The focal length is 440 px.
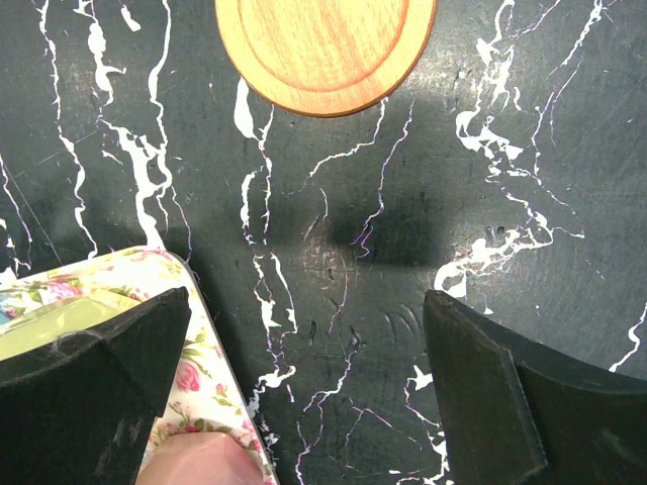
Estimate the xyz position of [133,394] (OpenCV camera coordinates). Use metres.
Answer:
(-0.046, 0.037, 0.105)

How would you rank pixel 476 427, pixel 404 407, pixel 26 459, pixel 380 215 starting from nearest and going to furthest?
pixel 26 459 → pixel 476 427 → pixel 380 215 → pixel 404 407

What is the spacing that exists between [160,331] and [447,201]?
0.438ft

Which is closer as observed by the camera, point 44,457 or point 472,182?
point 44,457

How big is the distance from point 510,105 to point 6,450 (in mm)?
194

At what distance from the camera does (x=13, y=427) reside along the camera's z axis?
65 mm

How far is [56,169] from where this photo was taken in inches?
8.75

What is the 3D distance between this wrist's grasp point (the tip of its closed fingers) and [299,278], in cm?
7.0

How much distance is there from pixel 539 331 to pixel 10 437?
0.684 feet

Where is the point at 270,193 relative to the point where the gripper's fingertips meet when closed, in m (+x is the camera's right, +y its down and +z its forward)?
(-0.018, -0.042, 0.060)

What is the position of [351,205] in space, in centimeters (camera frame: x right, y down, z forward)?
(1.3, -1.7, 20.5)

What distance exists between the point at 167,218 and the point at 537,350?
182 millimetres

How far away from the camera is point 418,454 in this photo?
0.781 feet

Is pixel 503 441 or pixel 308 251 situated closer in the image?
pixel 503 441

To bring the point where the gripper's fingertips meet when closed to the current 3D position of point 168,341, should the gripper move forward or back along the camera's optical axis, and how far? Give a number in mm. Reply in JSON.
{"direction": "back", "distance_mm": 20}

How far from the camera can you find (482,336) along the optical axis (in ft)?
0.32

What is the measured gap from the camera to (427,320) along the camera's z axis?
0.472ft

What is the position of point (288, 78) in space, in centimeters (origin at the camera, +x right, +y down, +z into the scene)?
(-1.5, -7.0, 18.6)

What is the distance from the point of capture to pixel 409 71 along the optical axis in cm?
18.1

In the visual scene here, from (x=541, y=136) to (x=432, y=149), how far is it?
0.04 meters

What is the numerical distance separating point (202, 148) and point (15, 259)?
13.0 cm

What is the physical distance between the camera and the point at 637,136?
0.18 metres

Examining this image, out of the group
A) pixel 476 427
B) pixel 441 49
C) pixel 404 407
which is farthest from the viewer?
pixel 404 407

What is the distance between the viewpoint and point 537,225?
19.5 centimetres

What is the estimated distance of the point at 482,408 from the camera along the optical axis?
94mm

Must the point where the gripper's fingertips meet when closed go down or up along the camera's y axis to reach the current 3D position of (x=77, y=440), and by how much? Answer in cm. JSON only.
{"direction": "down", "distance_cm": 1.8}
